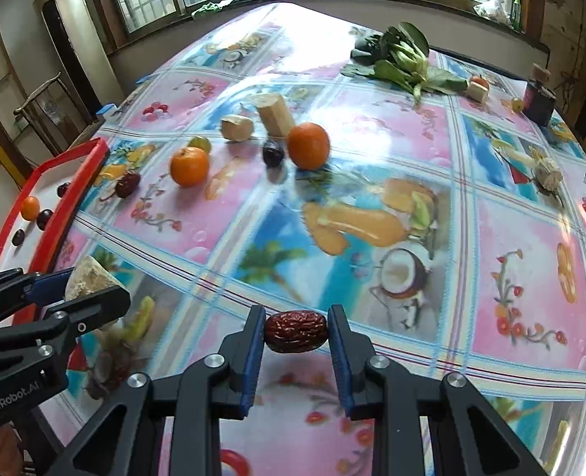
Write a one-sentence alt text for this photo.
Black gripper fingers reach over a table with a colourful patterned cloth, with small fruit-like items and a leafy green bunch scattered across it.
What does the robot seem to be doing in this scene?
Picking up a small item from the table
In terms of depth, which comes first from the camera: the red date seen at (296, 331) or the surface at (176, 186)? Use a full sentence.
Between the red date seen at (296, 331) and the surface at (176, 186), the one that comes first in depth is the red date seen at (296, 331).
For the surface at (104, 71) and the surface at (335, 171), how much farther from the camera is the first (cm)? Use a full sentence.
Compared with the surface at (335, 171), the surface at (104, 71) is farther from the lens by 98.8 cm.
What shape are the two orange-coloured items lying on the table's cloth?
They are roundish, like small balls.
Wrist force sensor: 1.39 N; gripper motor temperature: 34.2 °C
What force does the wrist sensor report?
1.39 N
